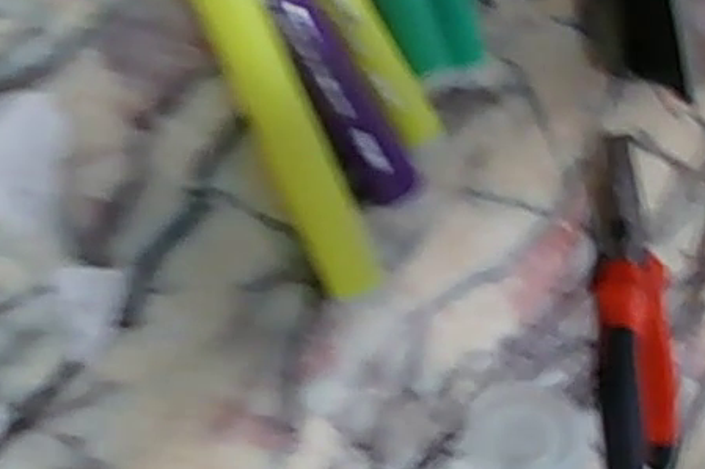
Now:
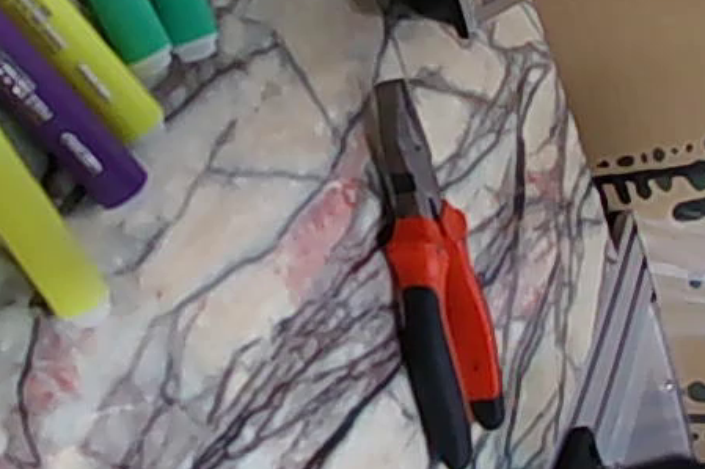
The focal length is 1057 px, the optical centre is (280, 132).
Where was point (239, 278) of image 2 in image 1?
[476, 291]
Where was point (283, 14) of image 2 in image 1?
[532, 60]
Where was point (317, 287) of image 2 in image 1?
[536, 313]
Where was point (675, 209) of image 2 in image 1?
out of view
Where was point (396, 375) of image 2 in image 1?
[590, 409]
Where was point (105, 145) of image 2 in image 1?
[392, 148]
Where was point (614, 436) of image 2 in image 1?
out of view
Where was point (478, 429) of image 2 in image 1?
out of view
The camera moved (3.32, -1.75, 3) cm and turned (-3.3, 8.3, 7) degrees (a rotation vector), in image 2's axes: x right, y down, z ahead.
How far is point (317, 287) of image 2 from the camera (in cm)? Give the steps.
Match in image 1: (536, 313)
Lens distortion: too large to triangulate
Estimated depth ≈ 37.0 cm
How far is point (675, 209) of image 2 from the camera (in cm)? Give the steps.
Match in image 1: out of view, so can't triangulate
Estimated depth ≈ 71.3 cm
